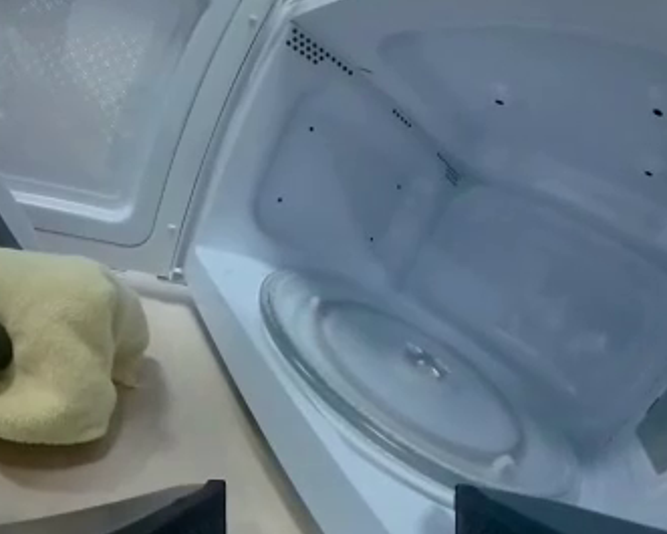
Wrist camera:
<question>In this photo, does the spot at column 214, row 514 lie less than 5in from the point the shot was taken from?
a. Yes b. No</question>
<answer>a</answer>
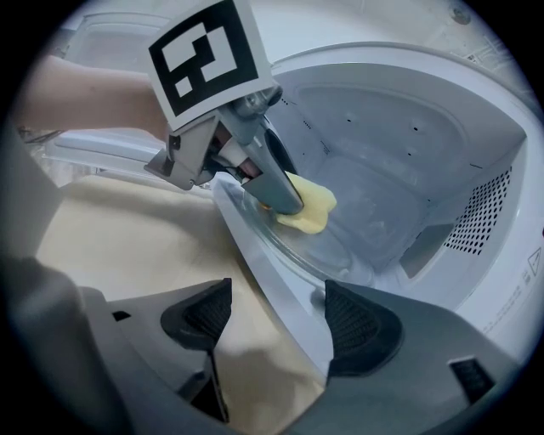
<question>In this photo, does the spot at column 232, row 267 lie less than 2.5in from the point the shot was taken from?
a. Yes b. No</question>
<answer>b</answer>
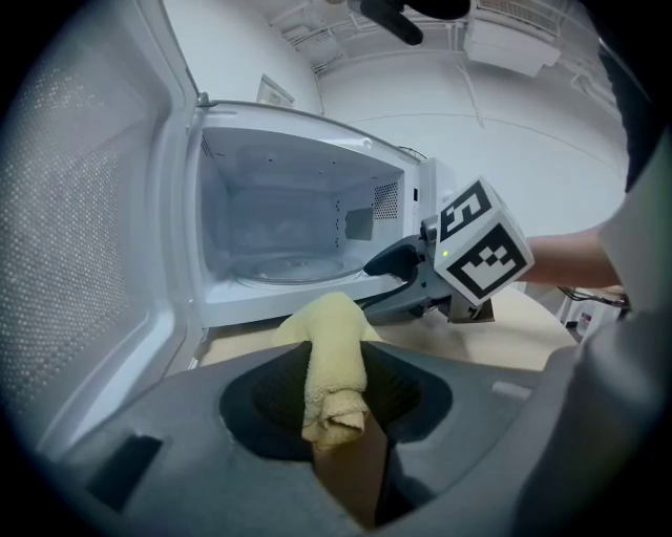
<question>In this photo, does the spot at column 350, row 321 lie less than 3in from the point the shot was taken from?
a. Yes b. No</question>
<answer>b</answer>
